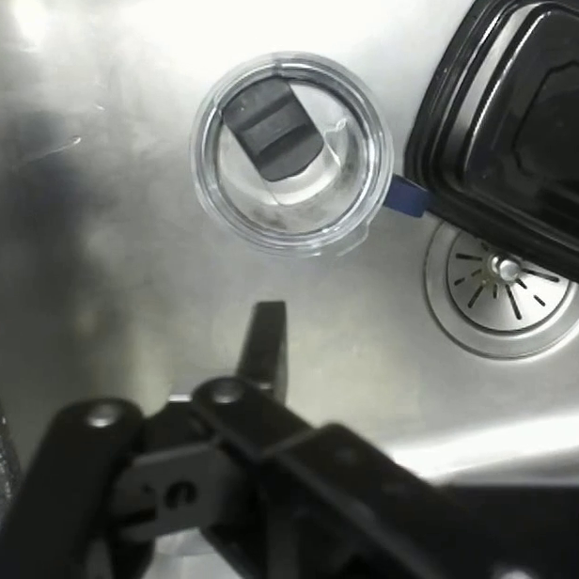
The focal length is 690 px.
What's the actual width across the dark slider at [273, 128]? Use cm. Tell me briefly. It measures about 3.3 centimetres.
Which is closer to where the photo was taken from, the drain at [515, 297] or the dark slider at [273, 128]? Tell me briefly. The dark slider, I think.
